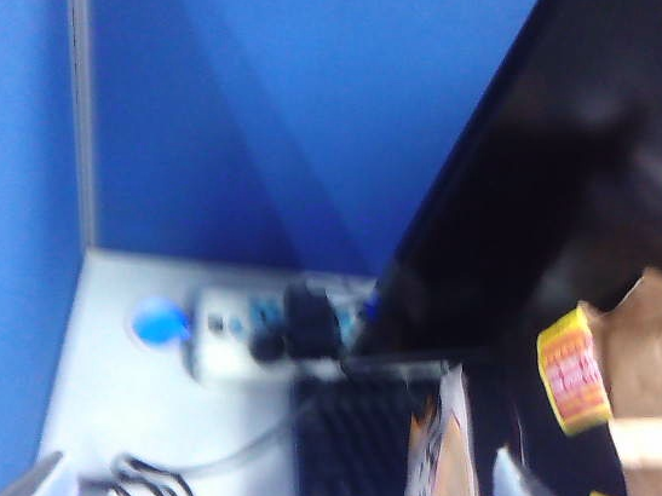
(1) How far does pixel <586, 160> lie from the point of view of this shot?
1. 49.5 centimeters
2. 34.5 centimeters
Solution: 2
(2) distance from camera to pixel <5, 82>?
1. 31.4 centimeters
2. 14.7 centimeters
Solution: 1
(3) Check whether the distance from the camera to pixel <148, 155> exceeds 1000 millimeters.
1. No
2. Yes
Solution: 1
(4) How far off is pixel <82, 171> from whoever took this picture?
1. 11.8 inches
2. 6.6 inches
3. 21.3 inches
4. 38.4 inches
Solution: 3
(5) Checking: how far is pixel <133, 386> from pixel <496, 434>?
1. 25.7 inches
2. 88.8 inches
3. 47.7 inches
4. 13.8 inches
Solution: 4
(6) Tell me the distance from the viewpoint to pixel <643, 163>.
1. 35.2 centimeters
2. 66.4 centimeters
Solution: 1
